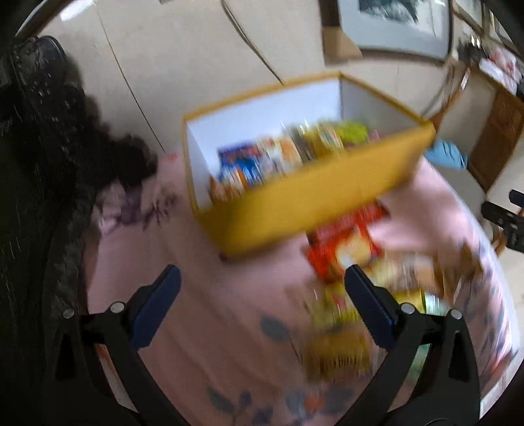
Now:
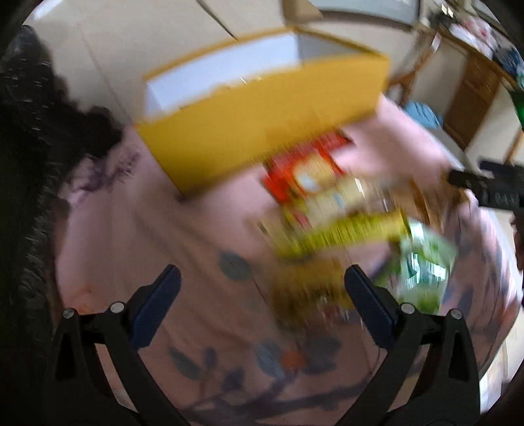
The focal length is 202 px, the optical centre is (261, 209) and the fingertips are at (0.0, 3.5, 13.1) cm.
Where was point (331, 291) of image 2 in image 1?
[355, 358]
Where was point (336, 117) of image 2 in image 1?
[378, 189]
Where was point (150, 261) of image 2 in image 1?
[191, 313]
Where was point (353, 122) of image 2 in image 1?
[391, 189]
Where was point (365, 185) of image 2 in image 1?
[395, 265]
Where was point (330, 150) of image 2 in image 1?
[368, 223]
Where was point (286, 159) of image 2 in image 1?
[328, 234]
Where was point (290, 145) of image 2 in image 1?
[333, 218]
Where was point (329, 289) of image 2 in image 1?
[353, 357]
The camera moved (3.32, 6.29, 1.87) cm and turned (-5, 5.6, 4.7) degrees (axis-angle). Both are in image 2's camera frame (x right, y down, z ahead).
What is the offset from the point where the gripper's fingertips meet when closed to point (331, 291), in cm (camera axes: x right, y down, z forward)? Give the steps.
Same point in image 1: (355, 358)
Lens distortion: too large to triangulate
Depth by eye ≈ 16.8 cm
Right of the camera ≈ 6.5 cm
Down from the camera ≈ 7.6 cm
From the fingertips = (right, down, depth) - fingertips = (6.5, 7.6, 16.8) - (0.0, 3.5, 13.1) = (6.5, 4.1, 3.7) cm
Would closing now pinch that exact spot? no
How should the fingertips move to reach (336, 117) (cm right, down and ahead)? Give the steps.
Same point in image 1: (378, 189)
Lens distortion: too large to triangulate
Depth by eye ≈ 23.7 cm
Right of the camera ≈ 10.1 cm
Down from the camera ≈ -12.3 cm
From the fingertips = (right, down, depth) - fingertips = (10.1, -12.3, 23.7) - (0.0, 3.5, 13.1) = (10.1, -15.8, 10.6) cm
Would closing now pinch that exact spot? no
